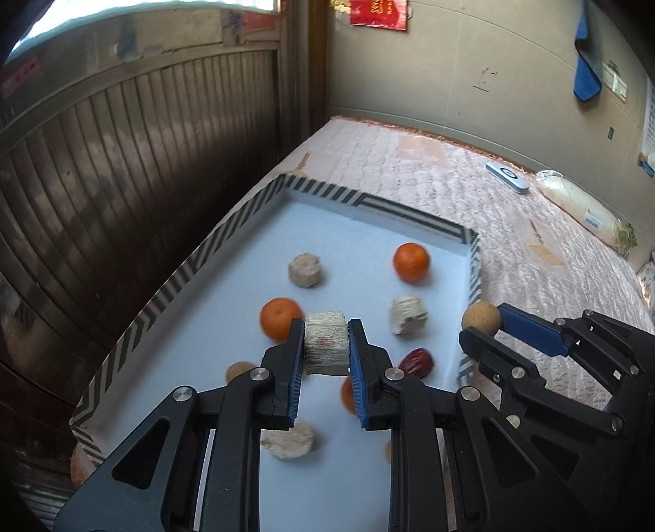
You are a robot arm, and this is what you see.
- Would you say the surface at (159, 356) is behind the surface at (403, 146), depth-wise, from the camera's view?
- no
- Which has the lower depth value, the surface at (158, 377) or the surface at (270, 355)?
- the surface at (270, 355)
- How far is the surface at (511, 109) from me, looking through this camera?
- 19.1 inches
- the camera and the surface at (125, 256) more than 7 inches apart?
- yes
